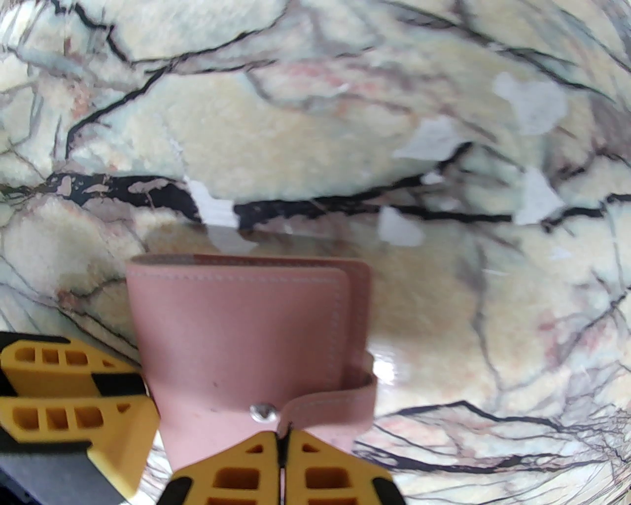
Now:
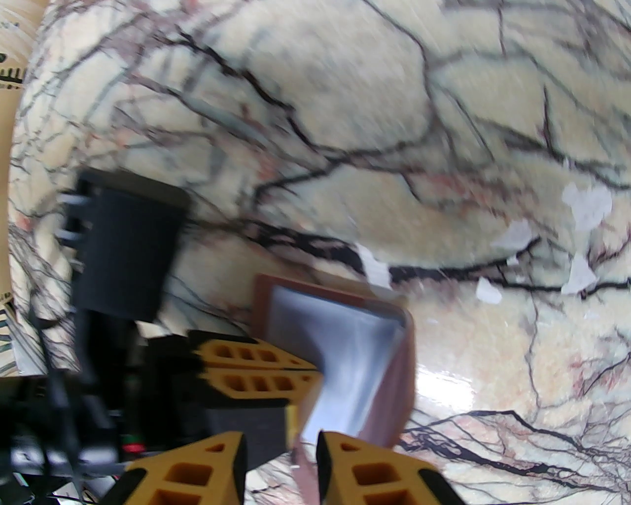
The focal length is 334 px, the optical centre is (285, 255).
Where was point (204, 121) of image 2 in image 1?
[30, 69]
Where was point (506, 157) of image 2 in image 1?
[401, 36]
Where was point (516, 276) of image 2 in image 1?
[441, 201]
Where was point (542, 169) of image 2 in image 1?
[459, 50]
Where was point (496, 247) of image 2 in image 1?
[402, 159]
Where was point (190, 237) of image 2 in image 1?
[14, 210]
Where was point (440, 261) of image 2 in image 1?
[313, 186]
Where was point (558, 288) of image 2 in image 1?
[509, 216]
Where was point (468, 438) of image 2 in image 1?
[404, 444]
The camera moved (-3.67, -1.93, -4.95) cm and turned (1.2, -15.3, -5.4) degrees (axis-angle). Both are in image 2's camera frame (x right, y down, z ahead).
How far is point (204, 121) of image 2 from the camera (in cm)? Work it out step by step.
In image 1: (30, 69)
Lens distortion: too large to triangulate
Depth by eye ≈ 18.1 cm
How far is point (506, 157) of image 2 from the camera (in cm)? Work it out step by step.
In image 1: (401, 36)
Lens distortion: too large to triangulate
Depth by eye ≈ 12.1 cm
